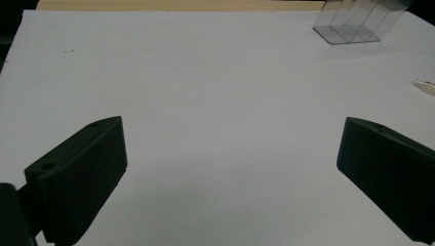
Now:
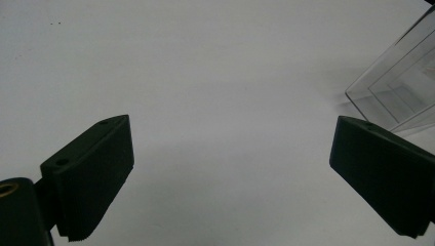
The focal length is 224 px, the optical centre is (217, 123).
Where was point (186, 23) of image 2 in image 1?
[188, 47]
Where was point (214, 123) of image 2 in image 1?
[219, 142]
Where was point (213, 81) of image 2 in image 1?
[216, 102]
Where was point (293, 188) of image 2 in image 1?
[296, 202]
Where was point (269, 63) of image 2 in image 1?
[267, 81]
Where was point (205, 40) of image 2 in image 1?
[207, 63]
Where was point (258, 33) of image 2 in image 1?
[255, 53]
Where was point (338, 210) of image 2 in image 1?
[340, 222]
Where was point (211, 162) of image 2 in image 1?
[218, 180]
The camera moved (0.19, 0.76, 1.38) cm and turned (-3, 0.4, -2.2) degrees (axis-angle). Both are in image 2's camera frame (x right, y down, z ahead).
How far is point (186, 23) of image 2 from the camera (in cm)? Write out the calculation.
In image 1: (188, 47)
Lens distortion: small
Without the rotation = (188, 47) rotated by (3, -0.4, 2.2) degrees = (189, 32)
Shift in y = 32 - 23 = 9 px, too small to triangulate
Depth ≈ 28.7 cm
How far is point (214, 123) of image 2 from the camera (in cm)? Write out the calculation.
In image 1: (219, 142)
Lens distortion: small
Without the rotation = (219, 142) rotated by (3, -0.4, 2.2) degrees = (217, 130)
Shift in y = 130 - 123 = 7 px, too small to triangulate
Depth ≈ 20.6 cm
